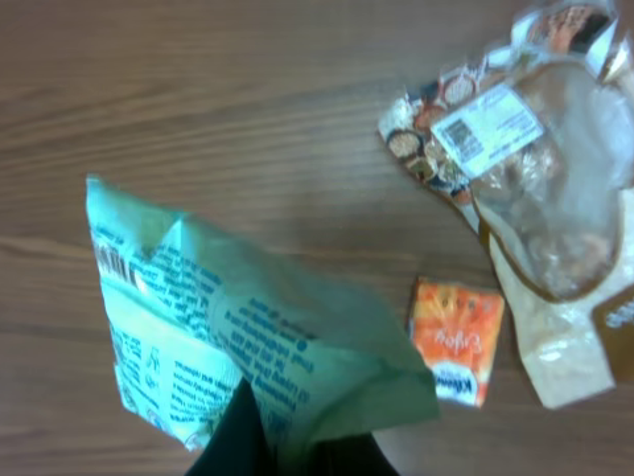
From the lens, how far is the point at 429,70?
288mm

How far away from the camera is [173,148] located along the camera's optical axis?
1.043ft

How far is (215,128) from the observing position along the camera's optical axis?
1.024ft

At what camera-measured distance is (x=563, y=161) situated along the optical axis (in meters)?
0.25

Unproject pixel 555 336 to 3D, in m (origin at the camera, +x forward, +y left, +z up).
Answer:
(0.262, -0.145, -0.060)

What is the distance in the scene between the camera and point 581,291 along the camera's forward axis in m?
0.25

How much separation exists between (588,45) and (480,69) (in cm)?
6.0

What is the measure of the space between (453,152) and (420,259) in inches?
3.12

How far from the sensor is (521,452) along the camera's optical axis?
0.987ft

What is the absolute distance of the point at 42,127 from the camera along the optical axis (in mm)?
332

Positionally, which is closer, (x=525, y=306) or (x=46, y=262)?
(x=525, y=306)

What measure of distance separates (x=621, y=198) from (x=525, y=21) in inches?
4.74

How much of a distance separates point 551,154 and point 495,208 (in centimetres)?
4.3

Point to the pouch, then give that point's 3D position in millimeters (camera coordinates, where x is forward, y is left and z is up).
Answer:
(234, 329), at (81, 16, -17)

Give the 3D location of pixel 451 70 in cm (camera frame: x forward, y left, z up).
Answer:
(28.6, -8.9, 11.1)

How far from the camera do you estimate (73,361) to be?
0.35 m

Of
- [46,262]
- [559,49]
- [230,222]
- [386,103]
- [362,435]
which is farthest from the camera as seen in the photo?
[46,262]

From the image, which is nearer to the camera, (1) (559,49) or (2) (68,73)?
(1) (559,49)
